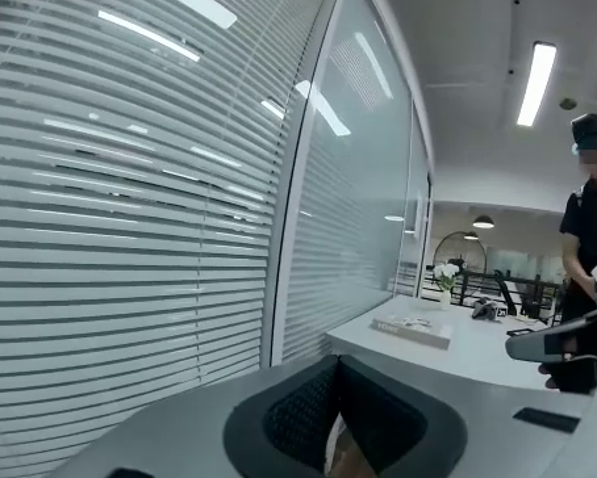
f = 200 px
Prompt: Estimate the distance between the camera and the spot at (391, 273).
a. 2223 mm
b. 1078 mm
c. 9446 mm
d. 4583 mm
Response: b. 1078 mm

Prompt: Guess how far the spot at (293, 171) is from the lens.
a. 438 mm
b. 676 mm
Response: a. 438 mm

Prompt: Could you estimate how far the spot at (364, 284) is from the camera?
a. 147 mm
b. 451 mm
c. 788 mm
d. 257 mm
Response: c. 788 mm

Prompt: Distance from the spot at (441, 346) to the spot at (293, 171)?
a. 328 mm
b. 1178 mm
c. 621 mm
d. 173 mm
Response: c. 621 mm

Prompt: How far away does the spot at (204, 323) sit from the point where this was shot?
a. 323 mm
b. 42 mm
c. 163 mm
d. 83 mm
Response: a. 323 mm

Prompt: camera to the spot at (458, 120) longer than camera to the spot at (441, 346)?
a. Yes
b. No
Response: a. Yes

